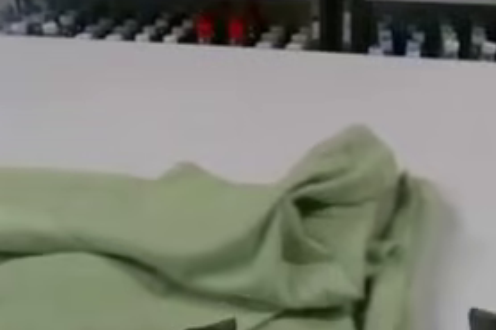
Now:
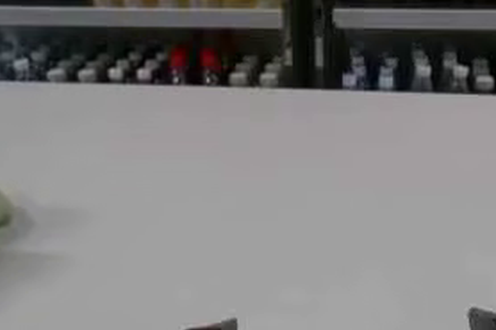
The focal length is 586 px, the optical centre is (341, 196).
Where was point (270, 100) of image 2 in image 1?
[293, 65]
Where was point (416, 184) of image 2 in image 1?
[448, 146]
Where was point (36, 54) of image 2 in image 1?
[64, 18]
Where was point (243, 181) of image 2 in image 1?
[274, 137]
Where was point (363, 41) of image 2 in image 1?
[391, 15]
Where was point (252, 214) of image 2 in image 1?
[283, 169]
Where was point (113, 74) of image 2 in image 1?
[139, 39]
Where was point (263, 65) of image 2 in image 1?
[289, 35]
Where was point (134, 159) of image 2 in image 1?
[166, 113]
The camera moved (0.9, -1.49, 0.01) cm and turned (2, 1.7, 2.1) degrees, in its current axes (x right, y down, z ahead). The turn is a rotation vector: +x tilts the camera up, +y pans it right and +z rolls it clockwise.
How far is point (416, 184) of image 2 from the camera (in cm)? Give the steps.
In image 1: (448, 146)
Lens distortion: small
Without the rotation = (448, 146) rotated by (-2, -1.7, -2.1) degrees = (428, 163)
Shift in y = 163 - 184 = -21 px
Pixels from centre = 163 - 196 = -33 px
Depth = (focal length * move down - pixels from centre * move ahead) / shift = (586 * (-1.49) - (-33) * 0.01) / (-21) = (-873.14 - (-0.33)) / (-21) = -872.81 / (-21) = 41.6 cm
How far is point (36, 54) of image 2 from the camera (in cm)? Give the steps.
In image 1: (64, 18)
Lens distortion: small
Without the rotation = (64, 18) rotated by (-2, -1.7, -2.1) degrees = (39, 48)
Shift in y = 48 - 54 = -6 px, too small to triangulate
Depth ~ 141.0 cm
